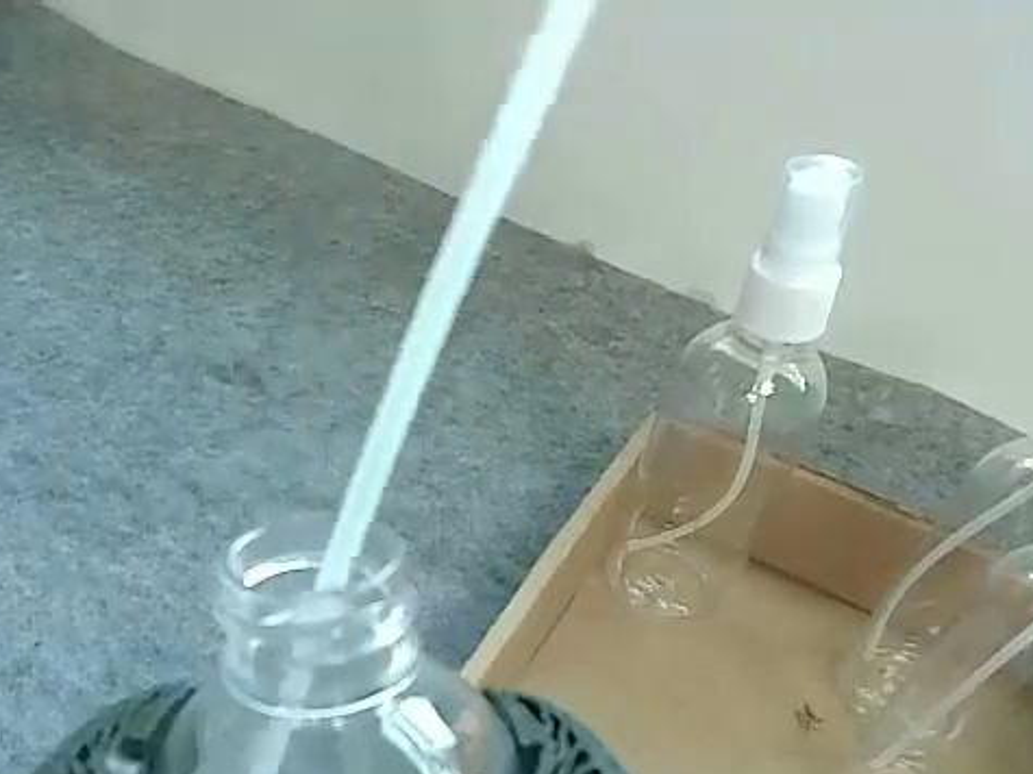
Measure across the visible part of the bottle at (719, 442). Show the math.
Actual size ≈ 14.4 cm
Edges: (637, 605), (858, 170)
Apparent size = √((858 - 637)² + (605 - 170)²) = 488 px
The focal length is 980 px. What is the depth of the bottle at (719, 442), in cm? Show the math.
Depth = focal length × actual size / apparent size = 980 × 14.4 / 488 = 28.9 cm
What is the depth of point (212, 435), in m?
0.36
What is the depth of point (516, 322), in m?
0.44
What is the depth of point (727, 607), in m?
0.32
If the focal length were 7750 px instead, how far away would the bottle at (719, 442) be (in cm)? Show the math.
Depth = focal length × actual size / apparent size = 7750 × 14.4 / 488 = 228.7 cm
